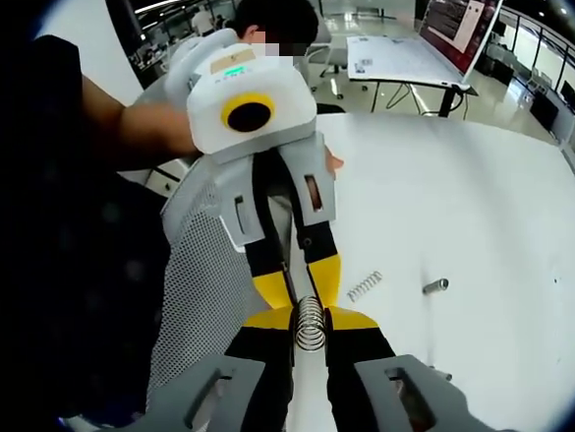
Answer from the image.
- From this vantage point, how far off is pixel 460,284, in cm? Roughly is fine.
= 22
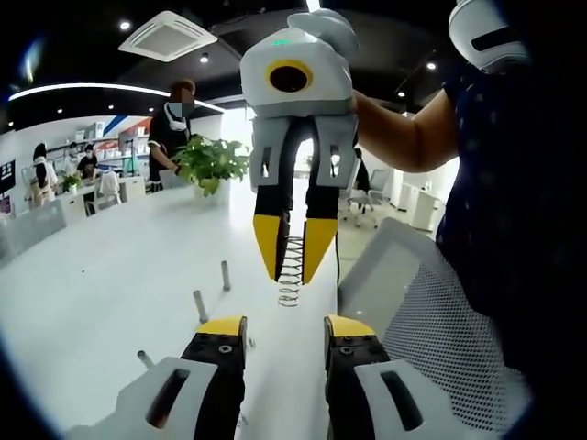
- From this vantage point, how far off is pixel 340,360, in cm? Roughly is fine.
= 6
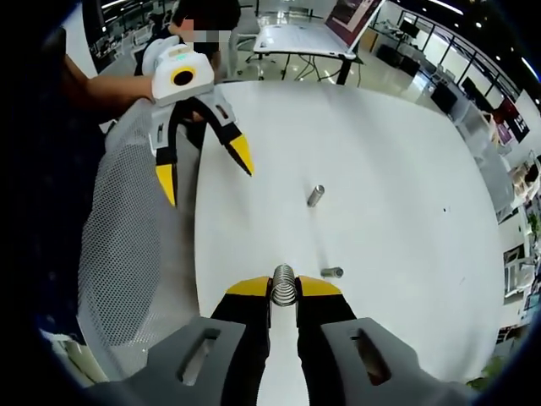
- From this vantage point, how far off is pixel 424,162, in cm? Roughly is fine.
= 39
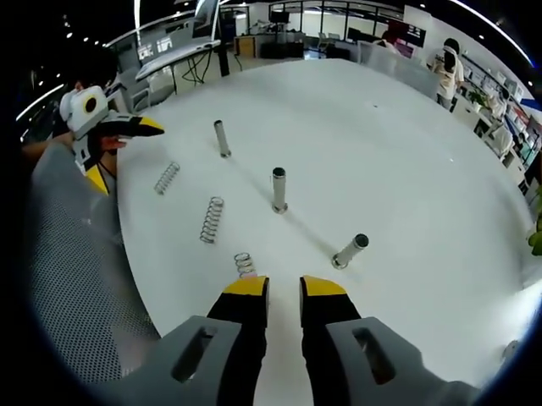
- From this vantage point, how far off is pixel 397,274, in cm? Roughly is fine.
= 15
